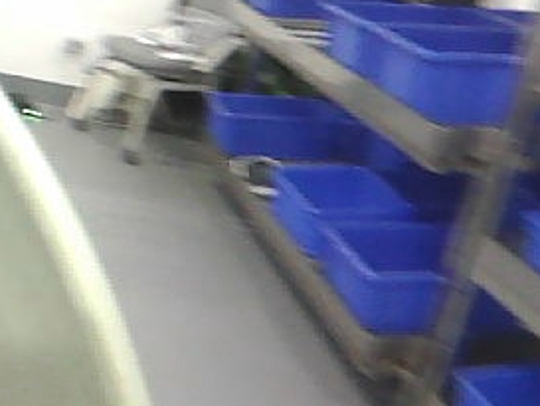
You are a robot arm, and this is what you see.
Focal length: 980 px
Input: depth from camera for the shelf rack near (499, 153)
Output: 2.01 metres
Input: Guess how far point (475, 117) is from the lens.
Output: 2.17 metres
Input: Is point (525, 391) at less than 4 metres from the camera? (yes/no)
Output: yes
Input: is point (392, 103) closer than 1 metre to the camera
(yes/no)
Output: no
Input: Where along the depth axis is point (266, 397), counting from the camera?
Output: 2.27 metres
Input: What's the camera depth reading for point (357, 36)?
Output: 2.46 metres
